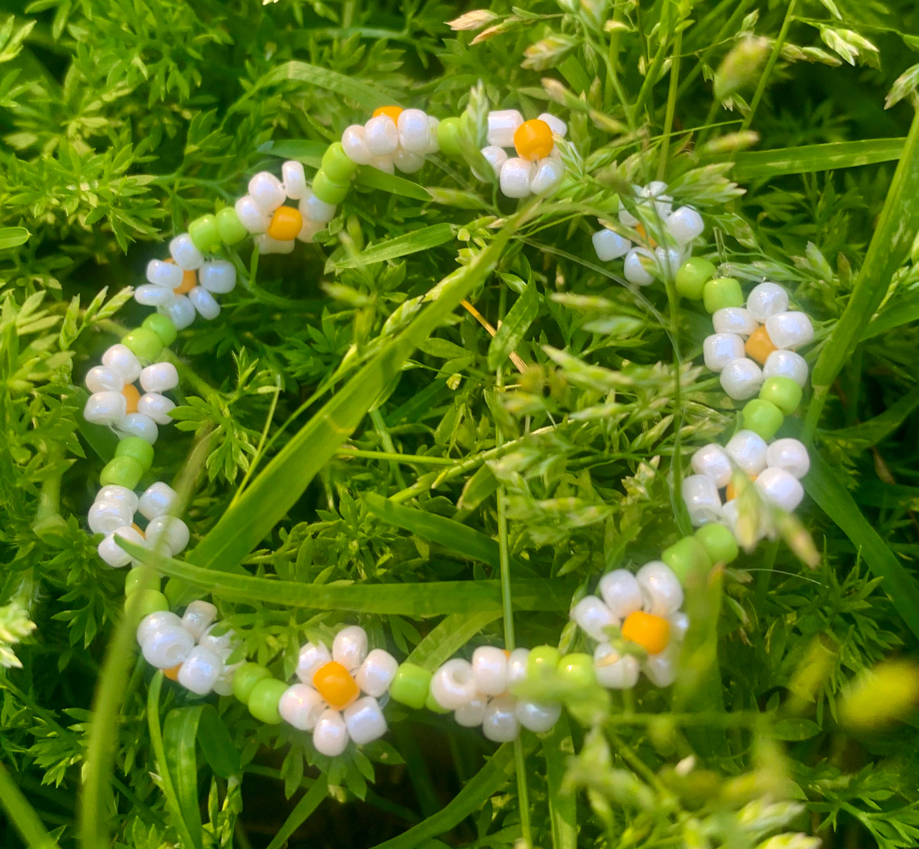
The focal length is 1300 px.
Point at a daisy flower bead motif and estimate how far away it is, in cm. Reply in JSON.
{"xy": [340, 692], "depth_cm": 10.9}
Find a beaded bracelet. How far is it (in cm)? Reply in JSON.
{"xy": [491, 669], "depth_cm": 10.9}
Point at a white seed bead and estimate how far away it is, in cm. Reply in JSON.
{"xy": [659, 589], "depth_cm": 10.6}
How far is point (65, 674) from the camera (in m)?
0.13
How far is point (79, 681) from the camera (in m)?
0.13
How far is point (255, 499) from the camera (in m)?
0.11
